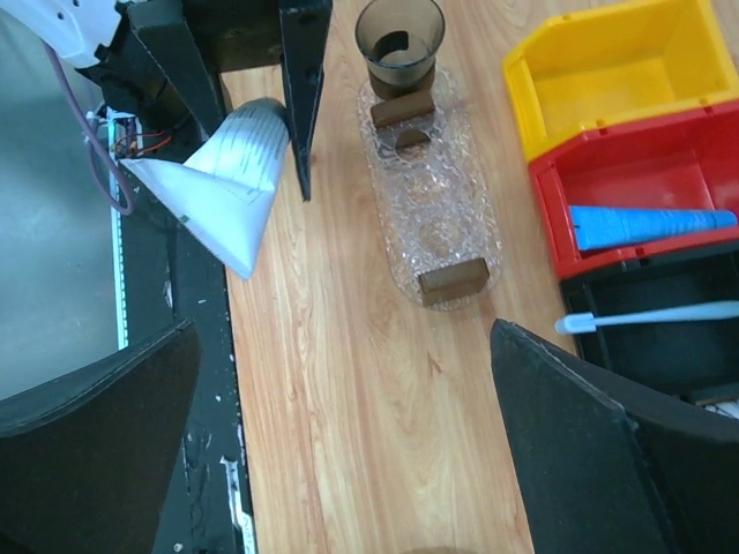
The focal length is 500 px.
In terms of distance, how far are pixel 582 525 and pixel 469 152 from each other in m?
0.485

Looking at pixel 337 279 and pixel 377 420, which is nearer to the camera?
pixel 377 420

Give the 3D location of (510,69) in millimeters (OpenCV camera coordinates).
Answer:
(146, -215, 518)

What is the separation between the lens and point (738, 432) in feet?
0.231

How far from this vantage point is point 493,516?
464 mm

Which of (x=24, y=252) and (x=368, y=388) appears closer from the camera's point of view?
(x=368, y=388)

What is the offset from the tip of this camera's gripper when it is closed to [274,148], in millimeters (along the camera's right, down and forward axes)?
(-27, -72, 59)

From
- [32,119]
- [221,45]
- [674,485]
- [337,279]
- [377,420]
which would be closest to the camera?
[674,485]

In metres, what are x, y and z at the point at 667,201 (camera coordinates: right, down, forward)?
(0.297, -0.076, 0.507)

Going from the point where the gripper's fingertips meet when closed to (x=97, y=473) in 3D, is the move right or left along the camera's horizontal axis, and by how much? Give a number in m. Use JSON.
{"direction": "left", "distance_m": 0.037}

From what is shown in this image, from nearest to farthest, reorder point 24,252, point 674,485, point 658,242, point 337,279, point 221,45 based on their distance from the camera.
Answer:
point 674,485 < point 221,45 < point 658,242 < point 337,279 < point 24,252

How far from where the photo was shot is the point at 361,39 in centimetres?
46.5

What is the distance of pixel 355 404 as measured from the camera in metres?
0.498

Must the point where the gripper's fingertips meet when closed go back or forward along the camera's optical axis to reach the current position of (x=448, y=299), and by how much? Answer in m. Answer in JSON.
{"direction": "forward", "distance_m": 0.352}

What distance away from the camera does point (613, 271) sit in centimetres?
43.0

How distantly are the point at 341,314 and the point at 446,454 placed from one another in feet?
0.562

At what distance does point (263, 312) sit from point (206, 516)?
212 mm

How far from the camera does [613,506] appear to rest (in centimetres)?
8.4

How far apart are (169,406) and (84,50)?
43.3 cm

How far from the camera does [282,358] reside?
515 mm

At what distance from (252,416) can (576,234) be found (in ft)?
1.191

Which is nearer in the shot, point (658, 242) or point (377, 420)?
point (658, 242)

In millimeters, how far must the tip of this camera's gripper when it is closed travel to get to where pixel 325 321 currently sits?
373

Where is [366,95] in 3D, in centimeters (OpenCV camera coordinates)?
(-0.4, -20.9, 56.8)

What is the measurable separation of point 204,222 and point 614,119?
423mm

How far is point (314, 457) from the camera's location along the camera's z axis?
0.491 meters

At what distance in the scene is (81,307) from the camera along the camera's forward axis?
0.547 meters
